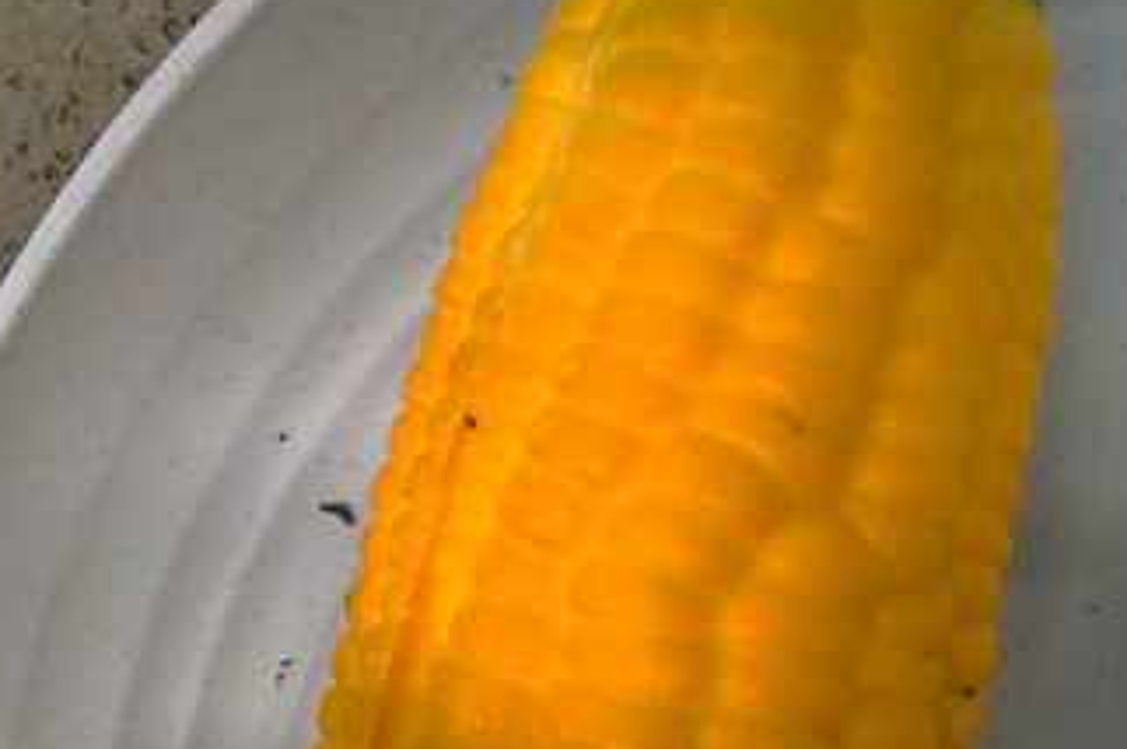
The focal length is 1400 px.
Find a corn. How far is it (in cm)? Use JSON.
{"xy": [652, 705], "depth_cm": 7.6}
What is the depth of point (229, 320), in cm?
11.6
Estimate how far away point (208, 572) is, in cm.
12.5
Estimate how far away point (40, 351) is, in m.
0.110
